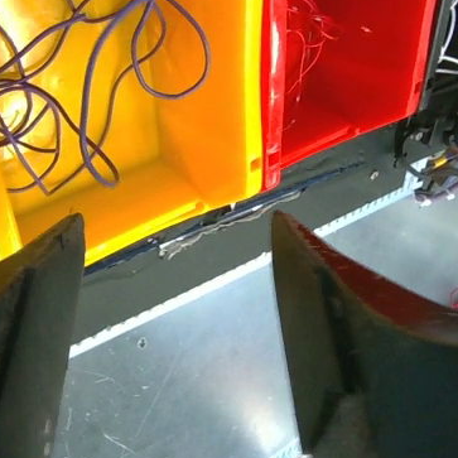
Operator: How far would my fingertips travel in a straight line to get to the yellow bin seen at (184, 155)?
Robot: approx 11.8 cm
